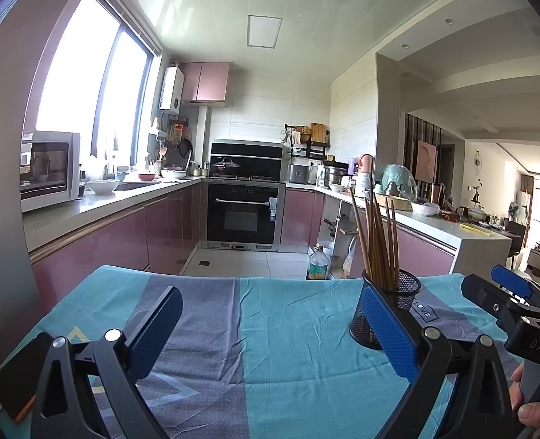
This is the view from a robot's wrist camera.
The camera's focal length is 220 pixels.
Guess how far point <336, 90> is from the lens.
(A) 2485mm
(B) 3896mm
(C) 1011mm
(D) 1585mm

(A)

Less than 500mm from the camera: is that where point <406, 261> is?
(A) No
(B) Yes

(A)

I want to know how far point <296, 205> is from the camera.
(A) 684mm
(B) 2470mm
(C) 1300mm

(B)

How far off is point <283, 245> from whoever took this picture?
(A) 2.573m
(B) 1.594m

(A)

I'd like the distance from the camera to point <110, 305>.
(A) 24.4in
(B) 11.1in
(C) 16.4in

(B)

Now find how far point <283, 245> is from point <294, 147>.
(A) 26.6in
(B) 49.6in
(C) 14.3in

(B)

